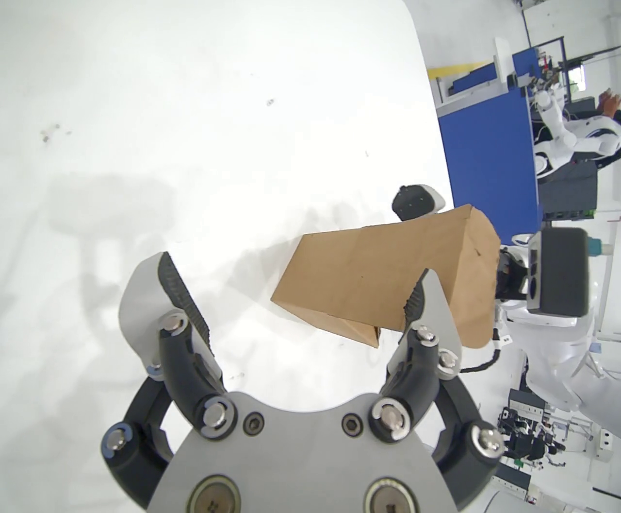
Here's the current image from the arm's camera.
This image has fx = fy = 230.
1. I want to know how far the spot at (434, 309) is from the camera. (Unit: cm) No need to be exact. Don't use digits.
Nine centimetres
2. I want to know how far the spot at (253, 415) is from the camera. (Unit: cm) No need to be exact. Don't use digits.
Six centimetres
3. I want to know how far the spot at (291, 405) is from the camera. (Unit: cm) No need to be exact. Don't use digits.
Twenty-five centimetres
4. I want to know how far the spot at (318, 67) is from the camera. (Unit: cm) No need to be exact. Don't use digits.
Twenty-six centimetres
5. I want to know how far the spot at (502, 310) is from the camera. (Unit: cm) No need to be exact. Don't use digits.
Twenty-seven centimetres
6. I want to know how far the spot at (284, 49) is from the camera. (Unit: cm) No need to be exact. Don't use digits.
Twenty-three centimetres
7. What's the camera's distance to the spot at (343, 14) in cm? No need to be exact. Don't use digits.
Twenty-eight centimetres
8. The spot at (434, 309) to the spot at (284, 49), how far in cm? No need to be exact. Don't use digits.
Twenty-eight centimetres
